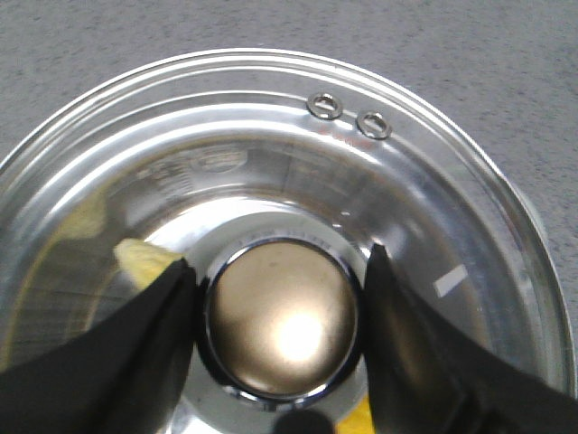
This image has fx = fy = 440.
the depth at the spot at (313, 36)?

Roughly 409 mm

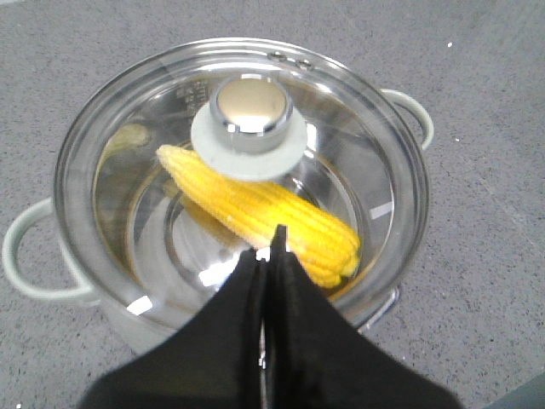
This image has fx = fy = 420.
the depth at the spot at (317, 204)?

Roughly 358 mm

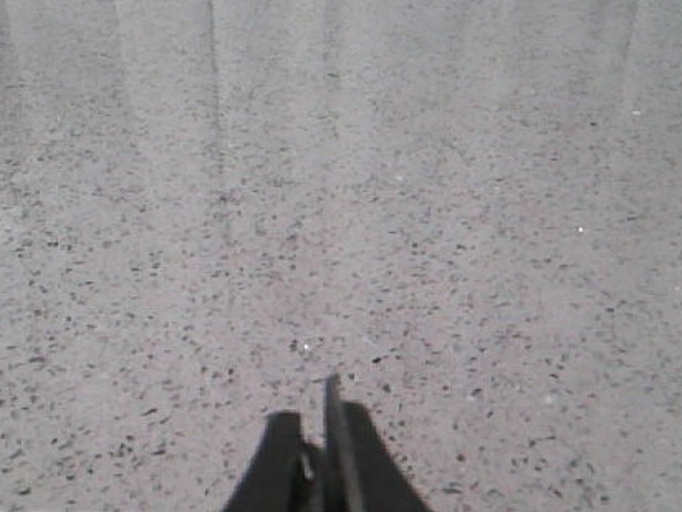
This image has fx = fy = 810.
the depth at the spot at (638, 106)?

Roughly 384 mm

